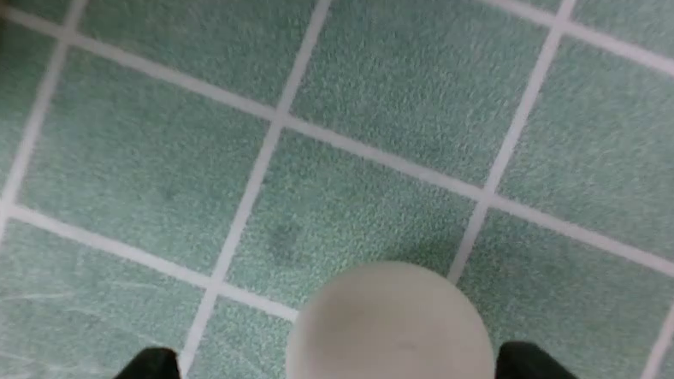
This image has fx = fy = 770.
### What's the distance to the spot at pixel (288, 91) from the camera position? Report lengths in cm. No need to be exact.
16 cm

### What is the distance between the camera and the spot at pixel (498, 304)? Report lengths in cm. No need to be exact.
17 cm

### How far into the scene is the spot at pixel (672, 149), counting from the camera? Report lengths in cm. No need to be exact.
17 cm

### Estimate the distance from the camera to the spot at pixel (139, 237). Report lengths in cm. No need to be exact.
16 cm

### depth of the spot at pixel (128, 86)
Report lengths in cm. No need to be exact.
16 cm

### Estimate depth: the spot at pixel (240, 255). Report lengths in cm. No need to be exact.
17 cm

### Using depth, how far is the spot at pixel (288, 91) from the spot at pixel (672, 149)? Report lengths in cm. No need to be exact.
8 cm

